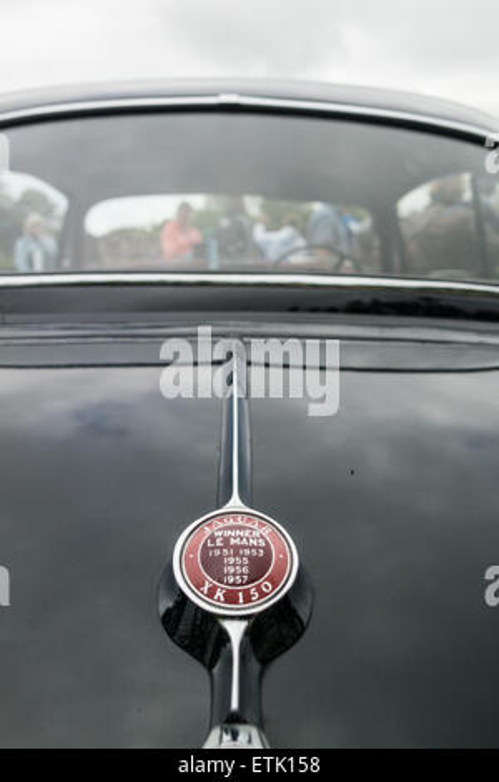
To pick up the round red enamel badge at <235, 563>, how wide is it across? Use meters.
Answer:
0.054 m.
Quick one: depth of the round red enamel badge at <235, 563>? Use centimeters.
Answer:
52.4 cm.
